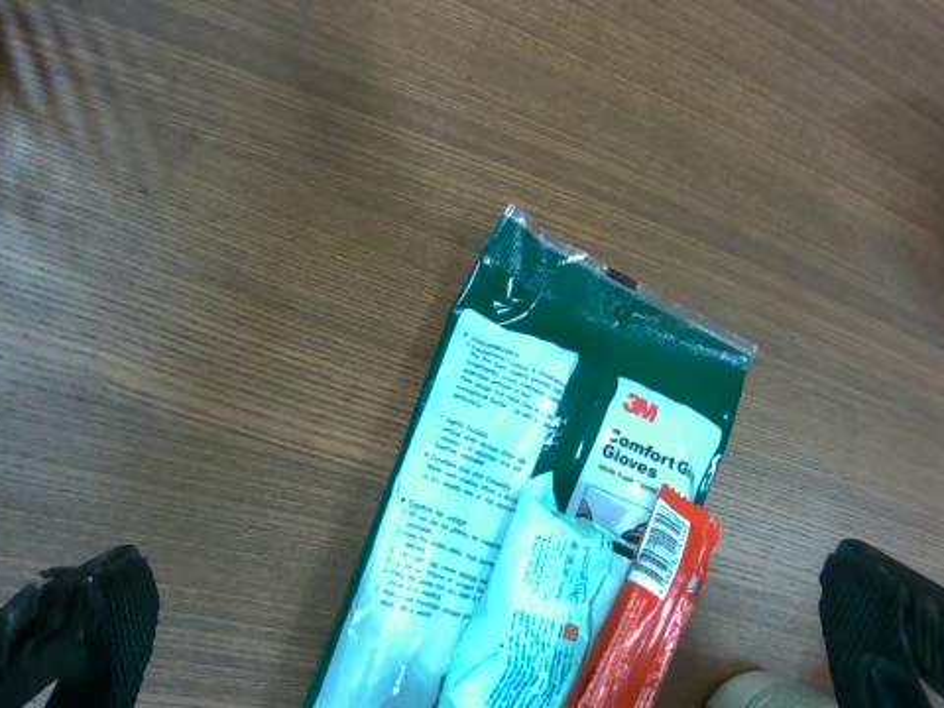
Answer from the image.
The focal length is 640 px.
How far should you strafe to line up with the red tube pack in inches?
Right 2.0 in.

How much should the hand move up or down, in its own frame, to line up with the red tube pack in inches?
Down 4.3 in.

Along the line the hand is pointing, how far ahead of the fingertips does the red tube pack lie in inches?
3.2 in.

